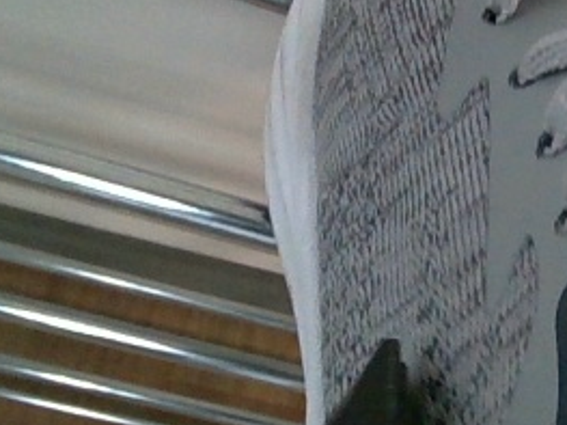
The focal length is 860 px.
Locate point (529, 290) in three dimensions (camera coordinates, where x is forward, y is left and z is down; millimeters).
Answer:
(80, -23, 7)

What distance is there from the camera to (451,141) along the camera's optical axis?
0.10 meters

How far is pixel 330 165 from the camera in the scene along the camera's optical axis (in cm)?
12.7

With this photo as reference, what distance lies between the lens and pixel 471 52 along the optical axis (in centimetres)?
10.9

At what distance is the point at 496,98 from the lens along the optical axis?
99 millimetres

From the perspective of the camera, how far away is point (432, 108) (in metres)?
0.11

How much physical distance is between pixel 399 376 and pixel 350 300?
0.02 metres

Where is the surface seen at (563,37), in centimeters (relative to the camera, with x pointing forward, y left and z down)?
(9.7, -3.3, -2.1)

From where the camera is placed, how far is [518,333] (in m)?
0.08

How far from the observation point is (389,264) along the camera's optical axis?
0.10 metres

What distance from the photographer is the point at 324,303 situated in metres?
0.12

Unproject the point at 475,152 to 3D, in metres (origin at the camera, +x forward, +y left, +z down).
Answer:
(0.098, -0.022, -0.007)

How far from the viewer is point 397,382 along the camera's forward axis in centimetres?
9.0
